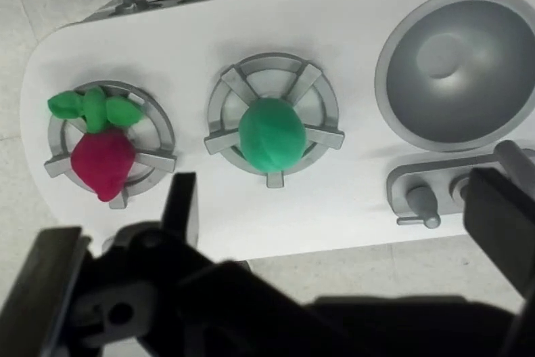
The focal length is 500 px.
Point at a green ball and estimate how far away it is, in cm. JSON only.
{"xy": [273, 135], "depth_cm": 44.0}
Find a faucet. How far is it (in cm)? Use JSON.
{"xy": [442, 181], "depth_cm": 50.7}
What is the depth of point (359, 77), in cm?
48.2
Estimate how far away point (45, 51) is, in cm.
47.5
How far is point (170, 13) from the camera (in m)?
0.457
